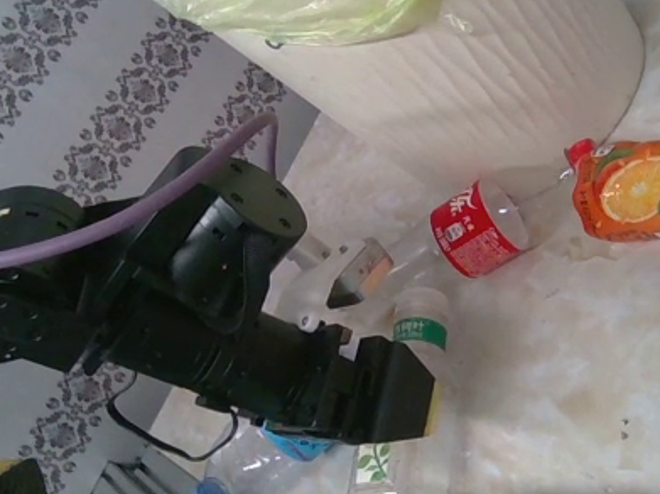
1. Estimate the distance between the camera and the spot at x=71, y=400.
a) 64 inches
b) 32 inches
b
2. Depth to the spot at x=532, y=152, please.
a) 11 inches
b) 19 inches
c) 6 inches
b
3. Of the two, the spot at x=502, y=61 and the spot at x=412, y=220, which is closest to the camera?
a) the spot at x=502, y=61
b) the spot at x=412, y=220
a
